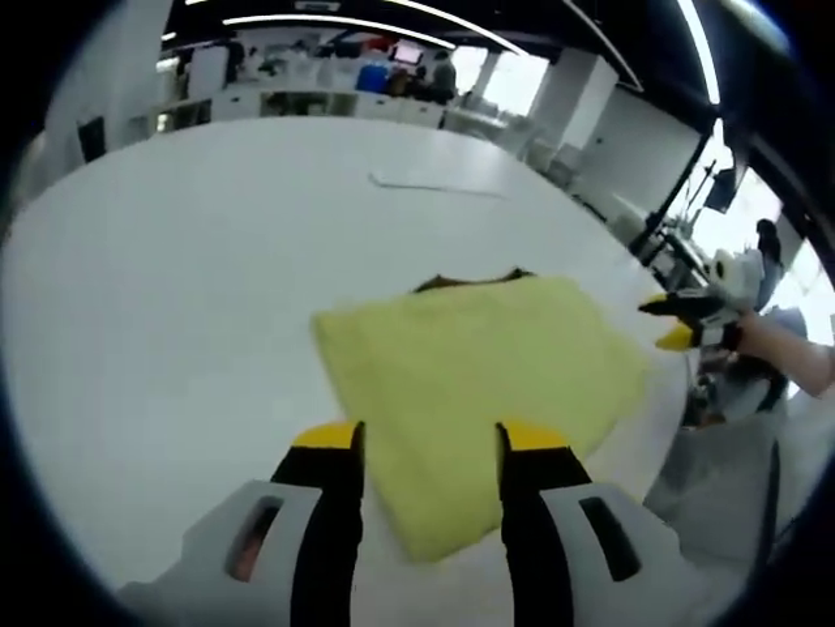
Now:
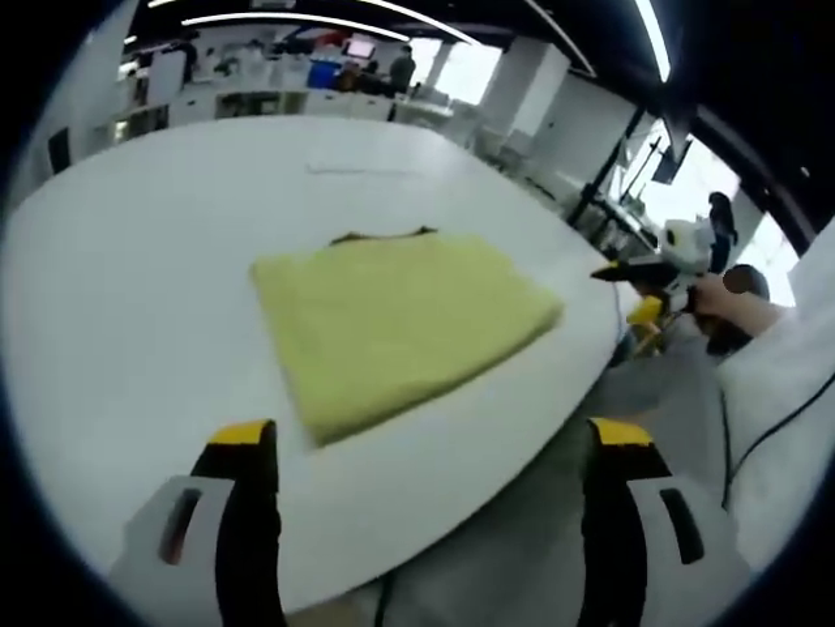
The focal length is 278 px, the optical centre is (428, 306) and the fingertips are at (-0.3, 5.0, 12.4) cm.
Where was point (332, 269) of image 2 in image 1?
[421, 331]
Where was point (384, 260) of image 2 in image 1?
[475, 313]
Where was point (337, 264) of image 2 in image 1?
[426, 322]
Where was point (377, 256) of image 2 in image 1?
[468, 308]
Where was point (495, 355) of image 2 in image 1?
[593, 436]
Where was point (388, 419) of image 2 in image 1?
[490, 528]
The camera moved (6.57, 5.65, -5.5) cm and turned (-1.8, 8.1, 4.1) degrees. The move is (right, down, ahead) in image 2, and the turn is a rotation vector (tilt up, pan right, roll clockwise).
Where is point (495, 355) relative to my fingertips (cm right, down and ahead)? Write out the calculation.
Same point in image 1: (593, 436)
Lens distortion: too large to triangulate
Depth ≈ 28.8 cm
Right of the camera ≈ 7.2 cm
Down from the camera ≈ 5.2 cm
From the fingertips = (right, down, depth) - fingertips = (7.2, 5.2, 28.8) - (-0.3, 5.0, 12.4) = (7.5, 0.2, 16.4) cm
Is that point where the fingertips would close? no
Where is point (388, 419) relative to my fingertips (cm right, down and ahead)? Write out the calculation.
Same point in image 1: (490, 528)
Lens distortion: too large to triangulate
Depth ≈ 20.5 cm
Right of the camera ≈ -3.2 cm
Down from the camera ≈ 8.9 cm
From the fingertips = (right, down, depth) - fingertips = (-3.2, 8.9, 20.5) - (-0.3, 5.0, 12.4) = (-2.9, 3.9, 8.1) cm
Is that point where the fingertips would close? no
